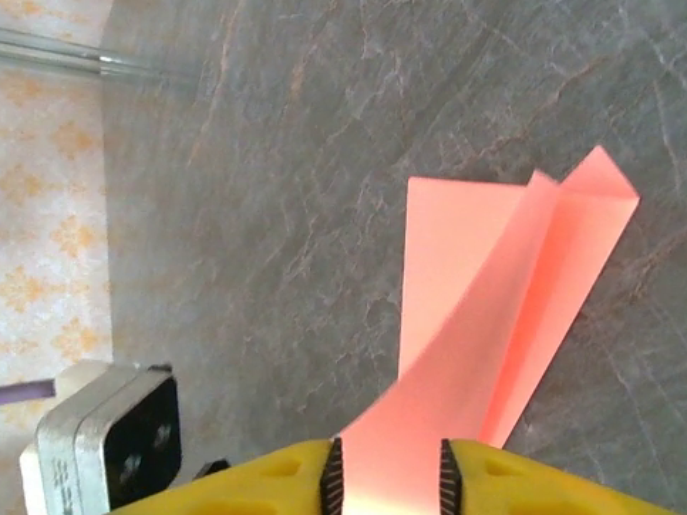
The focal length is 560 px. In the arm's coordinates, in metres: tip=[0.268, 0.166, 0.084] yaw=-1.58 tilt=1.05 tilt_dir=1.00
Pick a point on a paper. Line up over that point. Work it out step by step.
Paper: pixel (504, 261)
Where the gripper would land: (634, 407)
Error right in the image ≈ -0.038 m
Error up in the image ≈ 0.036 m
Image right, in the arm's axes = (cos(yaw), sin(yaw)) = (cos(-1.58), sin(-1.58)) = (-0.009, -1.000)
Image up, in the arm's axes = (-sin(yaw), cos(yaw)) = (1.000, -0.009)
Move = error right * image right + error up * image up = -0.038 * (-0.009, -1.000) + 0.036 * (1.000, -0.009) = (0.036, 0.038) m
Goal = tip + move = (0.268, 0.166) + (0.036, 0.038) = (0.304, 0.204) m
Length of the move = sqrt(0.036^2 + 0.038^2) = 0.052 m
Lined up already (within 0.02 m)? 0.052 >= 0.02, so no
